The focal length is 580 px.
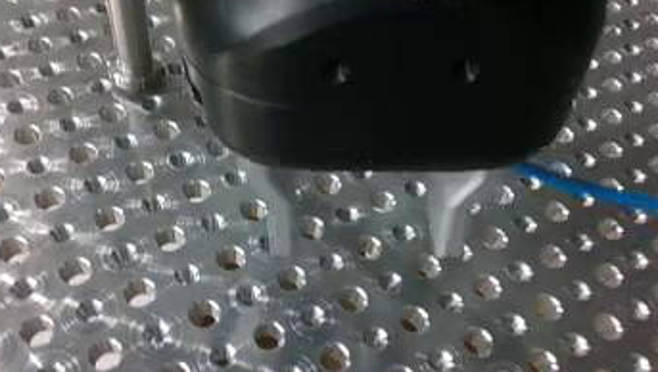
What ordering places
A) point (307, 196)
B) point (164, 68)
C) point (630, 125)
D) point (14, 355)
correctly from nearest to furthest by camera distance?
point (14, 355)
point (307, 196)
point (164, 68)
point (630, 125)

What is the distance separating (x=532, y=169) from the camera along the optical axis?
0.221 metres

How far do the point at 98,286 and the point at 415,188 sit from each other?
0.358 feet

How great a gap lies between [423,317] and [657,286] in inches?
3.35

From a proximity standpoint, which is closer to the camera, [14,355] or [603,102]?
[14,355]

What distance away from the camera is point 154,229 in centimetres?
18.4

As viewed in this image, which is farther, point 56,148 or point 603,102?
point 603,102

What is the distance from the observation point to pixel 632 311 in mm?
191

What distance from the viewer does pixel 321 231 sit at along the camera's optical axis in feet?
0.630

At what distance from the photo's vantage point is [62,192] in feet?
0.612

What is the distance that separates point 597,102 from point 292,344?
0.555ft

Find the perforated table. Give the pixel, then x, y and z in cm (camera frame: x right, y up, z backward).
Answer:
[150, 346], at (-5.0, -4.5, -16.2)

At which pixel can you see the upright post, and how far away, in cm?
[127, 25], 19.6 cm

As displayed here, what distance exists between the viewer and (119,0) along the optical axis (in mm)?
189

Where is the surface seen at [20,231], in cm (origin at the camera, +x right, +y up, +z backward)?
(-9.4, -1.4, -17.6)

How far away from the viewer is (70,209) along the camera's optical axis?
0.183 meters

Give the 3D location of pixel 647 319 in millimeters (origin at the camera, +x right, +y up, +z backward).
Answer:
(104, -44, -191)

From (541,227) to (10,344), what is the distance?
17.2 cm

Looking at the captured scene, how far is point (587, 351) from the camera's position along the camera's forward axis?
180mm
